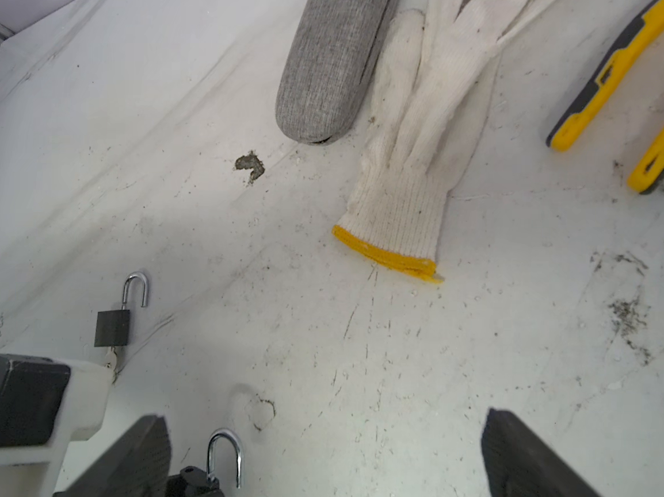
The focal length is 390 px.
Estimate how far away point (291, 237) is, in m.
0.279
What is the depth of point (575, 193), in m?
0.202
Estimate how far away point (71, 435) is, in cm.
17.2
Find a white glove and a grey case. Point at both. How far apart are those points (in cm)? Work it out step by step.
White glove: at (433, 86), depth: about 22.7 cm
Grey case: at (344, 27), depth: about 25.0 cm
Difference across the image: about 6.6 cm
Depth difference = 25.0 - 22.7 = 2.3 cm
Straight-line distance = sqrt(difference across the image^2 + depth difference^2) = sqrt(6.6^2 + 2.3^2) = 7.0 cm
